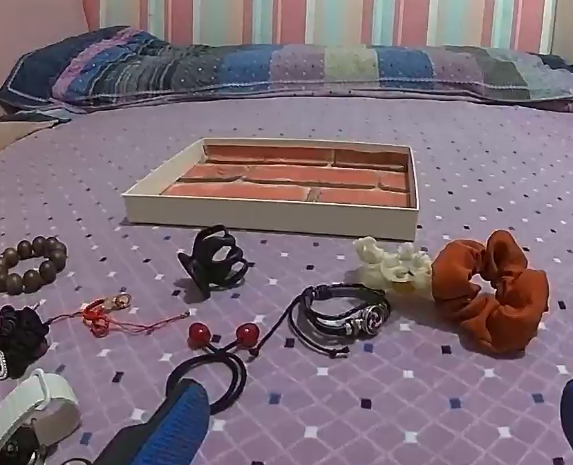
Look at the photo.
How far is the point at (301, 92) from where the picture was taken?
122.9cm
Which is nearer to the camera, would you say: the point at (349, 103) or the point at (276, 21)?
the point at (349, 103)
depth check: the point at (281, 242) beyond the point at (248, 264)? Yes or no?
yes
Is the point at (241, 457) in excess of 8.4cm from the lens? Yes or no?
yes
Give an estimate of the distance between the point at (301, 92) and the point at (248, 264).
98.4cm
